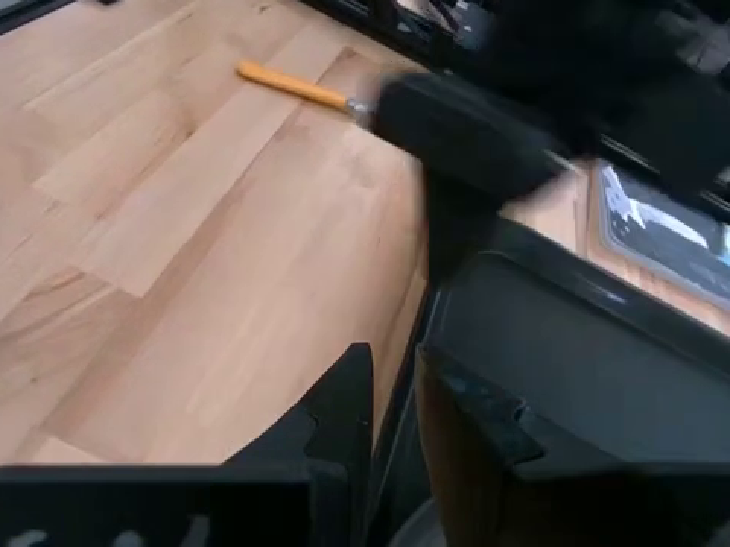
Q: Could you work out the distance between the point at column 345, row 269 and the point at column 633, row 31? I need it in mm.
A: approximately 207 millimetres
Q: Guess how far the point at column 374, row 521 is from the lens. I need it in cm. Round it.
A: approximately 23 centimetres
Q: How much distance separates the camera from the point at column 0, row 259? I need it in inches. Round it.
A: approximately 10 inches
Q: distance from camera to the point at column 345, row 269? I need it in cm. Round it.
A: approximately 33 centimetres
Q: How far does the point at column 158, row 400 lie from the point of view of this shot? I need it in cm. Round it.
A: approximately 23 centimetres
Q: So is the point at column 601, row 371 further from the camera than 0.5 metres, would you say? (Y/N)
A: N
